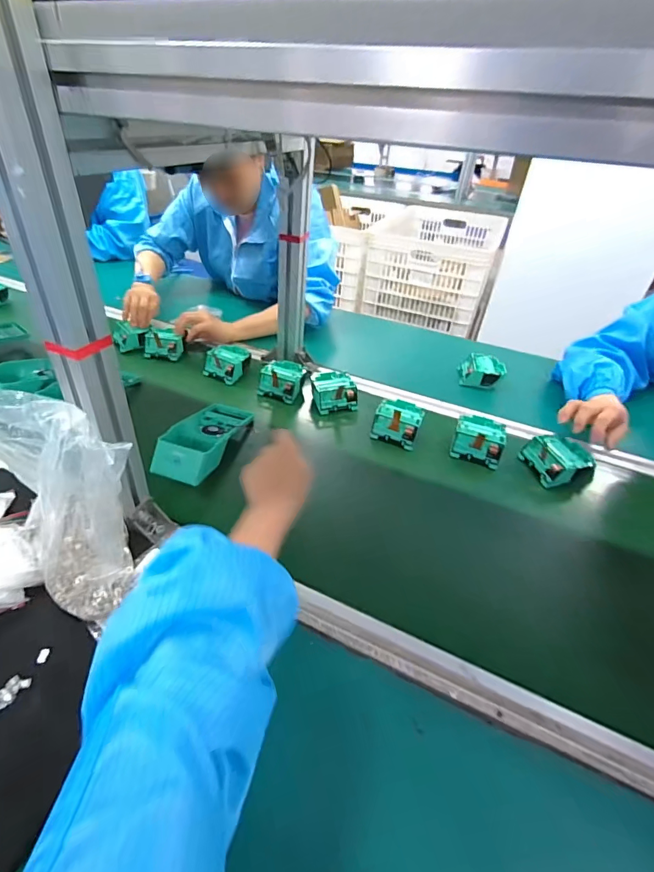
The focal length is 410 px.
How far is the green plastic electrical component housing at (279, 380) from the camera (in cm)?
78.0
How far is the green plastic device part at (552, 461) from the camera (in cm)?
63.6
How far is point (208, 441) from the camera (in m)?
0.616
